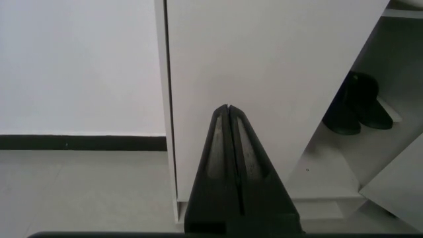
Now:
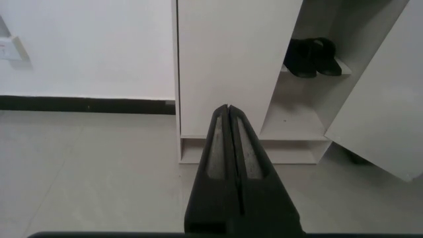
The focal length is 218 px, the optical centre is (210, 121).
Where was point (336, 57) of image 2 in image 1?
[379, 98]
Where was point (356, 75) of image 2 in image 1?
[410, 125]
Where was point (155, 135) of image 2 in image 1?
[146, 182]
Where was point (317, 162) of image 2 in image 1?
[345, 218]
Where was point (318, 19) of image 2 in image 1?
hidden
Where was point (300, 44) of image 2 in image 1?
hidden
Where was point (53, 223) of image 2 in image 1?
out of view
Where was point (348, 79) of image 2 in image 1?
[396, 127]
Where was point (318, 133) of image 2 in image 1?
[351, 189]
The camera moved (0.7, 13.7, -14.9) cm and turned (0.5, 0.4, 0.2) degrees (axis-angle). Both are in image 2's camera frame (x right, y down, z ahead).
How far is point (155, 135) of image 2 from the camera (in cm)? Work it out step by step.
Same point in image 1: (146, 182)
Lens distortion: small
Without the rotation = (146, 182) rotated by (-0.5, -0.4, -0.2) degrees = (144, 184)
Parallax in y = 184 − 135 = 49 px
Pixels from centre = 184 − 121 = 63 px
Depth = (focal length × move down − pixels from centre × move ahead) / parallax = (218 × 13.7 − 63 × (-14.9)) / 49 = (2986.6 − (-938.7)) / 49 = 3925.3 / 49 = 80.1 cm
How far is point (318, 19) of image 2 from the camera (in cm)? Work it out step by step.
Same point in image 1: hidden, so can't triangulate
Estimated depth ≈ 68.6 cm
